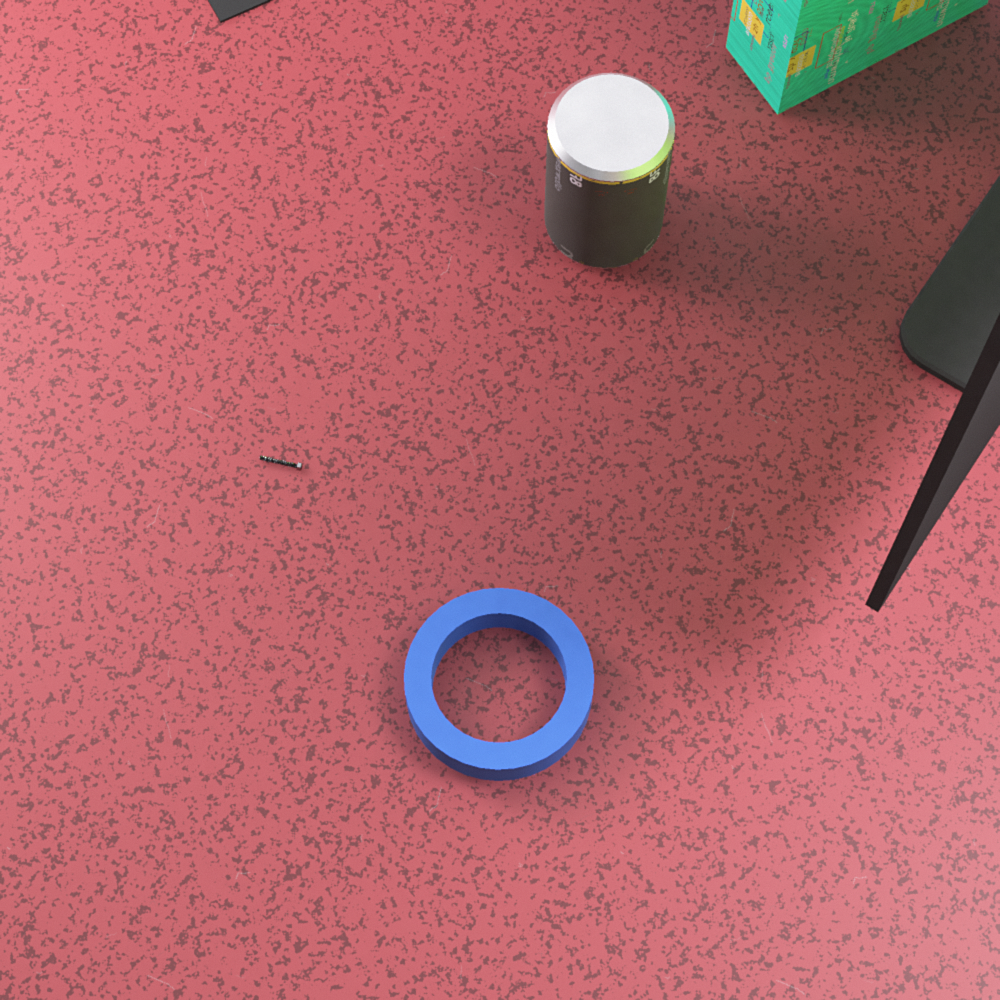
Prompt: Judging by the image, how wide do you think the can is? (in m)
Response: Approximately 0.07 meters.

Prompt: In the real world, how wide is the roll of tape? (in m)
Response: Approximately 0.11 meters.

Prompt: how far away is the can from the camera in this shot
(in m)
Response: Approximately 1.21 meters.

